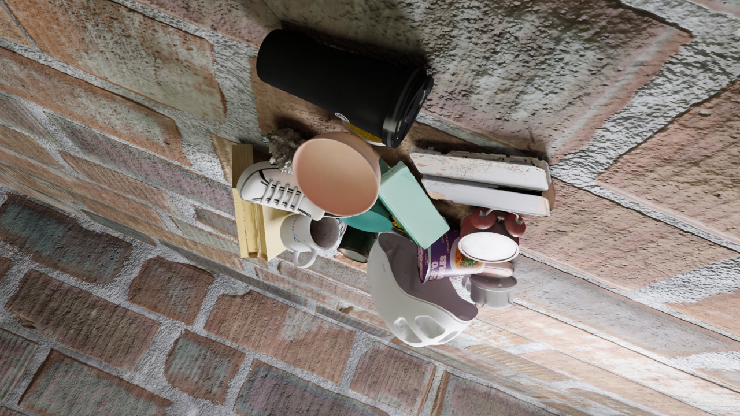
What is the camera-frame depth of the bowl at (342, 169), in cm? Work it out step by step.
Edge pixels: (292, 174), (380, 174)
Physical size across the view ≈ 14.6 cm
Size in pixels = 380 - 292 = 88 px
Focal length ≈ 530 px
Distance = focal length * physical size / size in pixels = 530 * 14.6 / 88 = 87.9 cm
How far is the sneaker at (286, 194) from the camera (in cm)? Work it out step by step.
Edge pixels: (236, 187), (325, 211)
Physical size across the view ≈ 17.5 cm
Size in pixels = sqrt((325 - 236)^2 + (211 - 187)^2) = 92 px
Distance = focal length * physical size / size in pixels = 530 * 17.5 / 92 = 100.8 cm
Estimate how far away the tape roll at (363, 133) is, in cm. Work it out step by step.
Edge pixels: (342, 122), (385, 145)
Physical size across the view ≈ 7.8 cm
Size in pixels = sqrt((385 - 342)^2 + (145 - 122)^2) = 49 px
Distance = focal length * physical size / size in pixels = 530 * 7.8 / 49 = 84.4 cm
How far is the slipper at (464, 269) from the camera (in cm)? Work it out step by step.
Edge pixels: (418, 269), (512, 264)
Physical size across the view ≈ 21.0 cm
Size in pixels = sqrt((512 - 418)^2 + (269 - 264)^2) = 94 px
Distance = focal length * physical size / size in pixels = 530 * 21.0 / 94 = 118.4 cm
